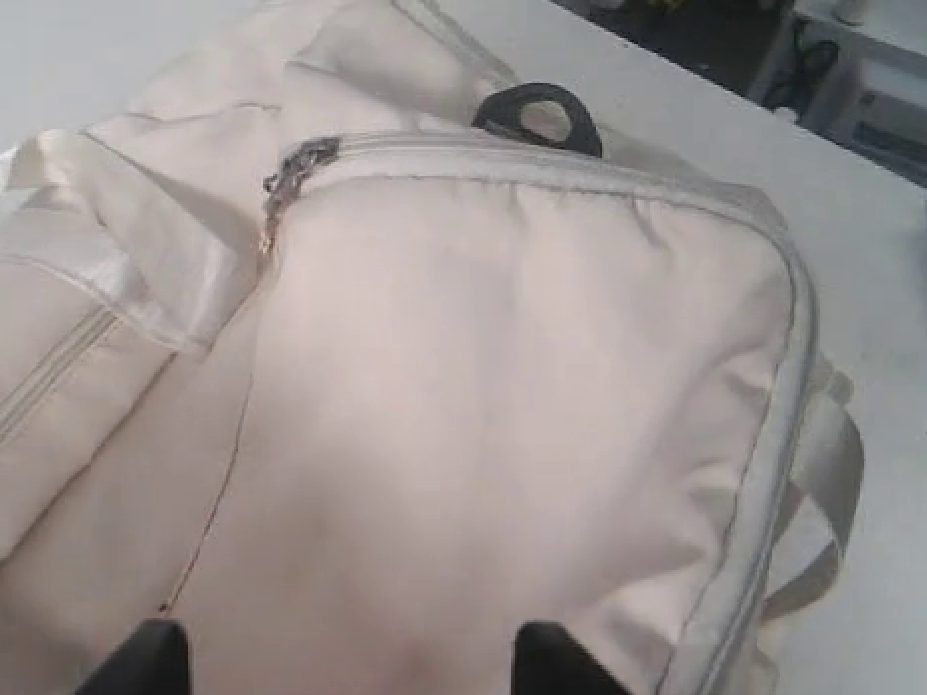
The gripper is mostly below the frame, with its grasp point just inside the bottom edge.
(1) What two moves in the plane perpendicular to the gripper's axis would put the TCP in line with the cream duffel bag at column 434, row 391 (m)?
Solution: 0.027m right and 0.022m down.
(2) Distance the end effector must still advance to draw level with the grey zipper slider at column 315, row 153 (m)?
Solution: 0.236m.
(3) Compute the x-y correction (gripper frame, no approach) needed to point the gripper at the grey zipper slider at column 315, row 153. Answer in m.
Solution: 0.010m left and 0.045m up.
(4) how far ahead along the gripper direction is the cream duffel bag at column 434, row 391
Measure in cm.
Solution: 18.5cm.
